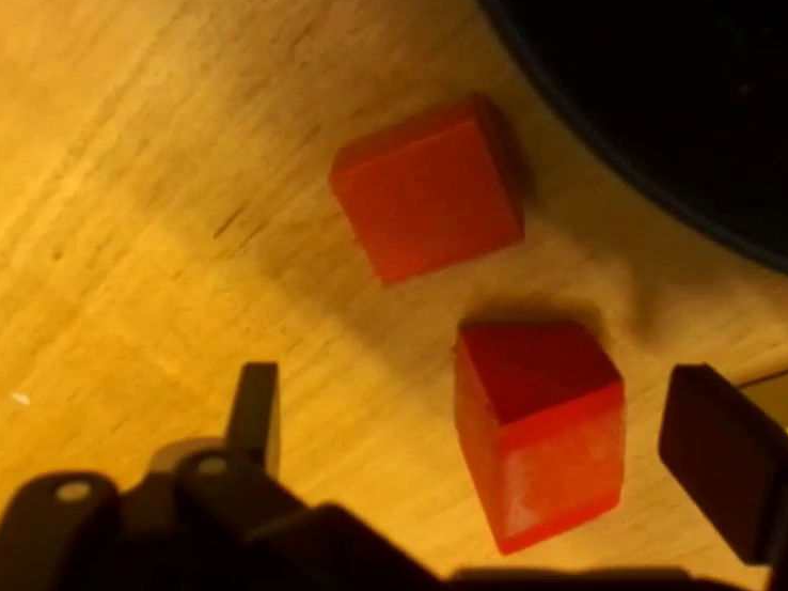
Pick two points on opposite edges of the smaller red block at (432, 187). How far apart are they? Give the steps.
Real size ~ 3.1 cm
Opposite edges: (407, 120), (461, 262)
Apparent size = sqrt((461 - 407)**2 + (262 - 120)**2) = 152 px
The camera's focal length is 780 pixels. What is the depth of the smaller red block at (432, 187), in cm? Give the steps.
Depth = focal length * real size / apparent size = 780 * 3.1 / 152 = 15.9 cm
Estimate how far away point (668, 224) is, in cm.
17.1
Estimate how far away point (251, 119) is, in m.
0.172
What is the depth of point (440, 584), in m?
0.086
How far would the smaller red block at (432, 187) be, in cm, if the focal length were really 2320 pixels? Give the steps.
Depth = focal length * real size / apparent size = 2320 * 3.1 / 152 = 47.3 cm
